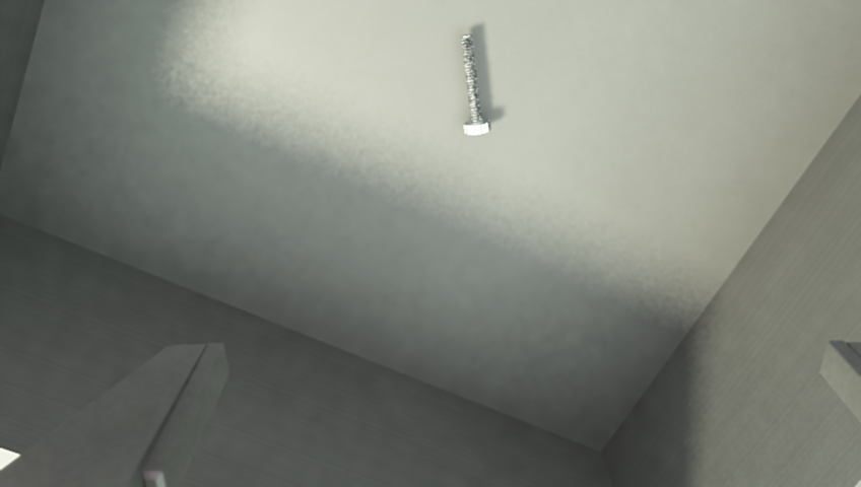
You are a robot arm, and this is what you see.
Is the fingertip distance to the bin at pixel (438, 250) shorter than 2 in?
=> No
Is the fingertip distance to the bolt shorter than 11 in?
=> Yes
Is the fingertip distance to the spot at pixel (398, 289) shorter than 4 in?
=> No
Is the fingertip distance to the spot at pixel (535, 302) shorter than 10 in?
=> Yes
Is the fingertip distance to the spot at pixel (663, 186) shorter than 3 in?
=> No
